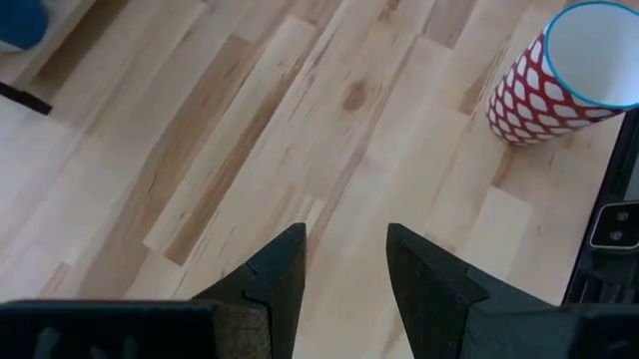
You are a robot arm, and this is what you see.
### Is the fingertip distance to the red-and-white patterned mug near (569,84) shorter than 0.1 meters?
no

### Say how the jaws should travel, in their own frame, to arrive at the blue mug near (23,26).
left: 0.266 meters, up: 0.087 meters and forward: 0.205 meters

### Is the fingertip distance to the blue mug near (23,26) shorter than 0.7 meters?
yes

